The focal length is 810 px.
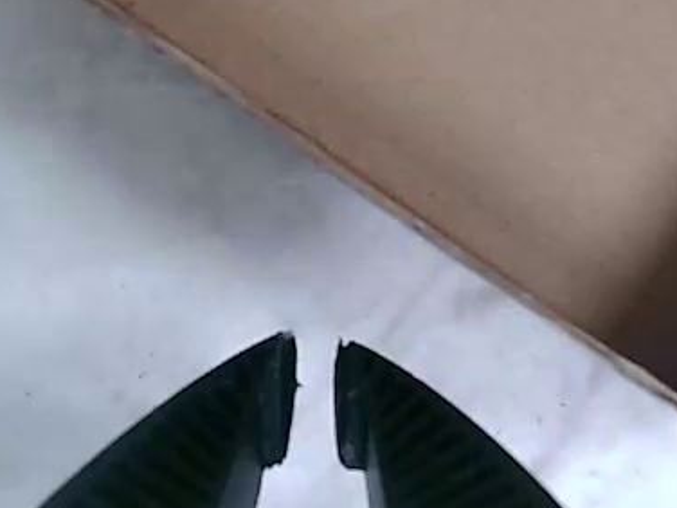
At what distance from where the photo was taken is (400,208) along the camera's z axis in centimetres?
15.4

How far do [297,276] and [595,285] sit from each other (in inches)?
2.29

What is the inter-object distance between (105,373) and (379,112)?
2.87 inches

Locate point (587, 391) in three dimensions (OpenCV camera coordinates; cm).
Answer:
(5.0, 2.7, 16.0)

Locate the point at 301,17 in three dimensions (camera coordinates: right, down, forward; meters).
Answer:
(-0.007, -0.045, 0.155)

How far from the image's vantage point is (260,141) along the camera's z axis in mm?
157

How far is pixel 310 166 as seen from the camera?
0.515ft

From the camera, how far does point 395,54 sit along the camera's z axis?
6.14 inches

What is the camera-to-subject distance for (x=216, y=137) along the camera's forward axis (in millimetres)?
157

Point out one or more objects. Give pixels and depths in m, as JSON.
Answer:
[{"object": "box", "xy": [521, 62], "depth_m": 0.157}]

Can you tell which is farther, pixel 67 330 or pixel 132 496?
pixel 67 330

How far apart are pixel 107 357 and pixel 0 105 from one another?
0.052m

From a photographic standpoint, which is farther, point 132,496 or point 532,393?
point 532,393

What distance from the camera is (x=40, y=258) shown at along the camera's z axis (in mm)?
157

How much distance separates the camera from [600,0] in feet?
0.514

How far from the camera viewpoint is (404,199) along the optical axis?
157 millimetres

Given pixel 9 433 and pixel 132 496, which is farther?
pixel 9 433

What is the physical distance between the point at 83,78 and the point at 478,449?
102 mm
